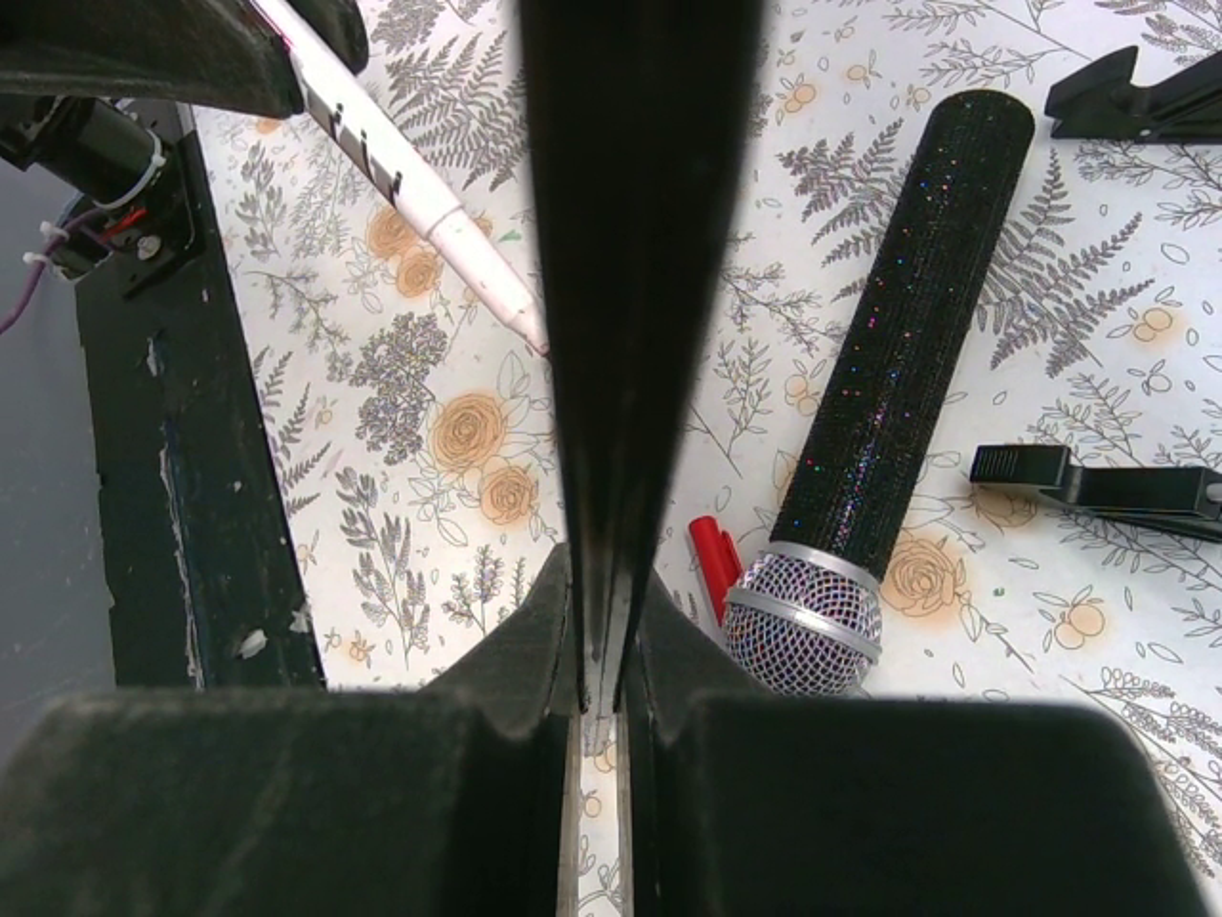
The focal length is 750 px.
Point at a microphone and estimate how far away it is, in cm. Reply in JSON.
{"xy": [804, 621], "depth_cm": 22.1}
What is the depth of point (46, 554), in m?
0.445
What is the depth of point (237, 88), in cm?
12.3
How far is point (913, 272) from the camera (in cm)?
25.6
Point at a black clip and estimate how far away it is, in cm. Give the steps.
Location: (1096, 104)
Opposite edges: (1133, 46), (1133, 140)
Size in the image = 140 − 46 = 94 px
Physical size ≈ 3.2 cm
Distance from the camera = focal length × physical size ÷ size in the image = 750 × 3.2 ÷ 94 = 25.5 cm
